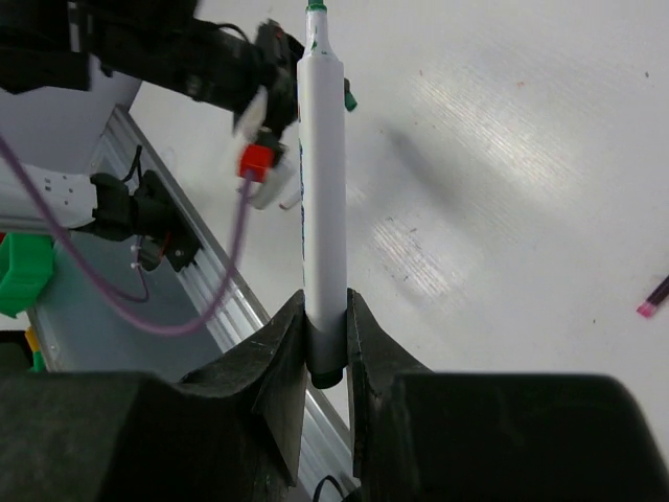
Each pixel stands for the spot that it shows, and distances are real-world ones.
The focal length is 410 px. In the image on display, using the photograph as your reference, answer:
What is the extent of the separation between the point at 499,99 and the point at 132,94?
0.730 meters

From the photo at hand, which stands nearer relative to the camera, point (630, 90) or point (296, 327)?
point (296, 327)

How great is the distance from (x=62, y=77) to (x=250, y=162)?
0.138 meters

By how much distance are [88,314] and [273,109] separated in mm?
749

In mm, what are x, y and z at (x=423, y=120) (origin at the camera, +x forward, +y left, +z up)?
(447, -89, 140)

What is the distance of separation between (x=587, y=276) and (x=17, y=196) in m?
0.615

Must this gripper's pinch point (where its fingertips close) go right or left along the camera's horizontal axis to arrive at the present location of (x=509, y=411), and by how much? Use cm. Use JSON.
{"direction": "right", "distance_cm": 1.9}

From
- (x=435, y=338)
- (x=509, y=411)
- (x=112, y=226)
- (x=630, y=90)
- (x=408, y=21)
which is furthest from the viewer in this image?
(x=112, y=226)

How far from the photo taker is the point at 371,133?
48.3cm

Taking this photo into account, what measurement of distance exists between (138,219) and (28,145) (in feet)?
1.111

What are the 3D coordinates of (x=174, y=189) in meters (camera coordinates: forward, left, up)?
(0.688, 0.283, 0.099)

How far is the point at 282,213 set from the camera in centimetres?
55.6

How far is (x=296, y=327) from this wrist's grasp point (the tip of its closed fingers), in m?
0.038

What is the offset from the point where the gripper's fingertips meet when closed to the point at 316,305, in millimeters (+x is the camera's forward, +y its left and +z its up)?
(-28, 2, 2)

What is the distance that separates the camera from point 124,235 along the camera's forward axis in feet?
2.029

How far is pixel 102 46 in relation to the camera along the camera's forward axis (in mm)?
271

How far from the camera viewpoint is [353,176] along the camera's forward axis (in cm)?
49.4

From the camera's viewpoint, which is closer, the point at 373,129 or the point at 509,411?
the point at 509,411

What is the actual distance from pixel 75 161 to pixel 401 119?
726 mm

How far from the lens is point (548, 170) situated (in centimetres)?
37.5

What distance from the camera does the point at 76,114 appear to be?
781 mm

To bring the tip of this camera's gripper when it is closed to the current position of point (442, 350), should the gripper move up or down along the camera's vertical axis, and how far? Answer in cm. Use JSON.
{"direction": "down", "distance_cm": 8.7}

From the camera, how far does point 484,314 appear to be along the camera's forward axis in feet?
1.320

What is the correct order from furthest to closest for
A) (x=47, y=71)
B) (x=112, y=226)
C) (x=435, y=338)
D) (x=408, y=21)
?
(x=112, y=226) → (x=408, y=21) → (x=435, y=338) → (x=47, y=71)

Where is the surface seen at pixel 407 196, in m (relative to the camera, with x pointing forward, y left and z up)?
(0.454, -0.071, 0.058)

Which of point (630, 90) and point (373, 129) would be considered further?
point (373, 129)

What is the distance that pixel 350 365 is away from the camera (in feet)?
0.287
